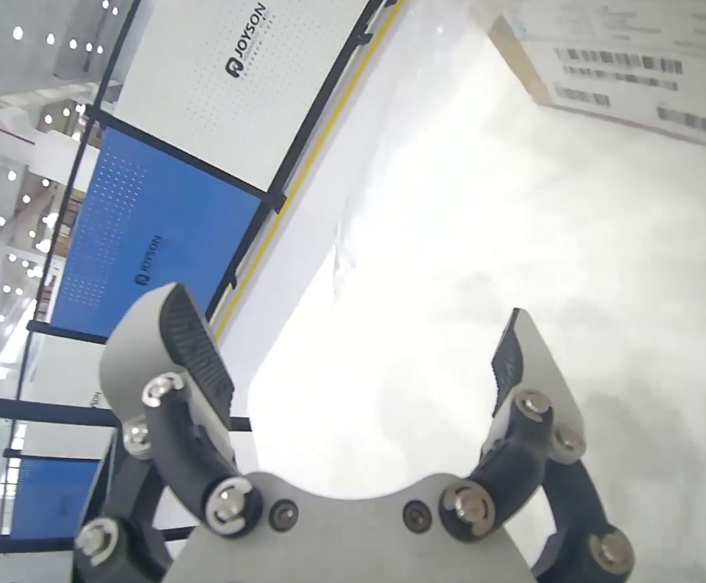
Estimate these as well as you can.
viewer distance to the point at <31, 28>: 304.3 cm
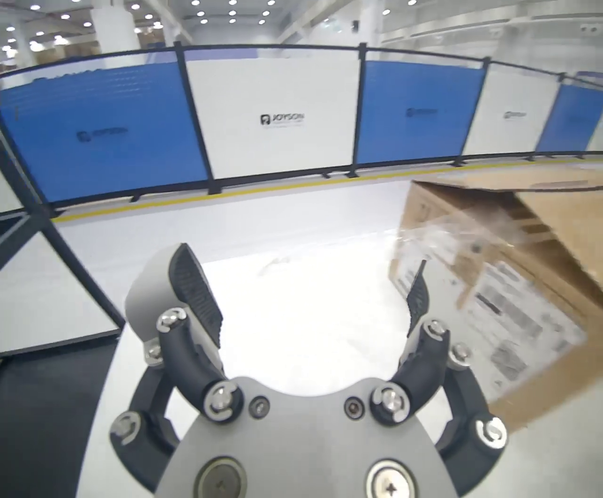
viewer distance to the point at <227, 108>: 191.4 cm
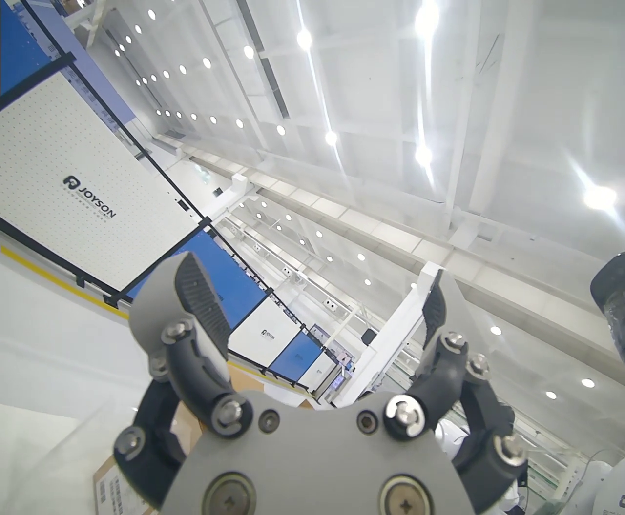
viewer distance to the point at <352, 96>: 814.3 cm
